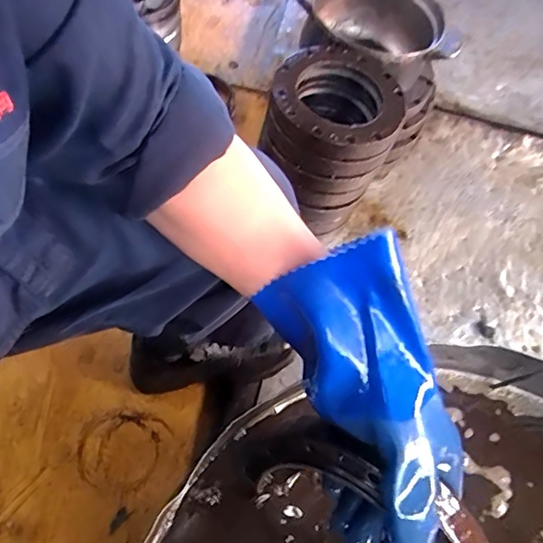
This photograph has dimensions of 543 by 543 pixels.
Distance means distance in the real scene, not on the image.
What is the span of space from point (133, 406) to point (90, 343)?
5.06 inches

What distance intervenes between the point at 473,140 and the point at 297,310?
3.087ft

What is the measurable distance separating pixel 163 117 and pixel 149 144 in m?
0.019

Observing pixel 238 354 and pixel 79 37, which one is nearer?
pixel 79 37

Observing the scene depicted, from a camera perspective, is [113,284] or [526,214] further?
[526,214]

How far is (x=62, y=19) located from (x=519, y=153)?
1091 millimetres

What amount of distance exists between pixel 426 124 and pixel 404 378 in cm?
92.6

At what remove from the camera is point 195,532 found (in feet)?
1.374

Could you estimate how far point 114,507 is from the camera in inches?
27.69

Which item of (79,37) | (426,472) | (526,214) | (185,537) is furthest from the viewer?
(526,214)

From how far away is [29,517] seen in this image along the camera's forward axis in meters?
0.681

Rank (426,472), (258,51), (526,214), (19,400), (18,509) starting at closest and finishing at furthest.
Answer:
(426,472), (18,509), (19,400), (526,214), (258,51)

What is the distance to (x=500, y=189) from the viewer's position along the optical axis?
1.118 metres

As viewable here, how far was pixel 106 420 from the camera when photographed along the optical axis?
77.1cm

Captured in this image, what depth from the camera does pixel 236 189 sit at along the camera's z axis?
0.350m

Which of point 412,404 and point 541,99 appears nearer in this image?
point 412,404

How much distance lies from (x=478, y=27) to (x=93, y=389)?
1374mm

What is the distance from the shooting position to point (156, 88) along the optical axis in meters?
0.322

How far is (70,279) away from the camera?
42.3cm

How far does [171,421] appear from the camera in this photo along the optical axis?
0.783 metres

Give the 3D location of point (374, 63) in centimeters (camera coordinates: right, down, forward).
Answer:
(15.8, -32.3, 83.2)

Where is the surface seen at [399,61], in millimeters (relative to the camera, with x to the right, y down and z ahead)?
(203, -338, 865)

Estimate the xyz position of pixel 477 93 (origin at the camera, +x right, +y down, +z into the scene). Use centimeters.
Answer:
(48.9, -42.5, 130.0)
